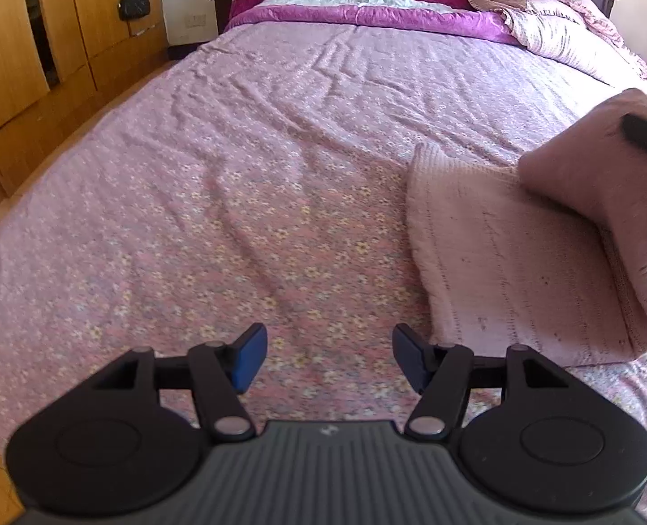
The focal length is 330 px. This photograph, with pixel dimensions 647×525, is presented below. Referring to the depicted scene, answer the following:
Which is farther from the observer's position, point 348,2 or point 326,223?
point 348,2

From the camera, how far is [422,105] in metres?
0.452

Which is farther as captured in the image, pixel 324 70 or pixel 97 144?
pixel 324 70

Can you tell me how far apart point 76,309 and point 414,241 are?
28.1 centimetres

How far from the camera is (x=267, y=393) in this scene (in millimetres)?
190

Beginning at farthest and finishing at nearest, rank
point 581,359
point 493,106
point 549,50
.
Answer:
point 549,50 > point 493,106 > point 581,359

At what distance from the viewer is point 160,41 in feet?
5.771

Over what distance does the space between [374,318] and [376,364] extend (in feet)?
0.110

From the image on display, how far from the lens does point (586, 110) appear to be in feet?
1.757

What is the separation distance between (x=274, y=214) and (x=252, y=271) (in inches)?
2.58

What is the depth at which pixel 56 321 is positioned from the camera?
0.213 metres

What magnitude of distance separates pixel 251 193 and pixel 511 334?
0.254 meters

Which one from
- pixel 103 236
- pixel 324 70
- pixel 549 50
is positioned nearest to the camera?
pixel 103 236

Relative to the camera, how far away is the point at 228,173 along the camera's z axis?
333 mm

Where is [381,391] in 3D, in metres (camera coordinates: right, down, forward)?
(0.035, 0.079, 0.191)

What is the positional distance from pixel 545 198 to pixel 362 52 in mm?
592

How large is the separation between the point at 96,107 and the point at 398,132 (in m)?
1.882

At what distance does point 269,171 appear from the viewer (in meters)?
0.335

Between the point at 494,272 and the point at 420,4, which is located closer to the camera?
the point at 494,272

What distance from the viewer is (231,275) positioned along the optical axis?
0.247 metres

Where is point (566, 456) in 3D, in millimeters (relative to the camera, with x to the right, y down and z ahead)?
(45, 37, 42)

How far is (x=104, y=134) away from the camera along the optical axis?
16.85 inches

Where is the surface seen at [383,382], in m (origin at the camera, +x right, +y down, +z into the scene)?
(0.037, 0.074, 0.195)
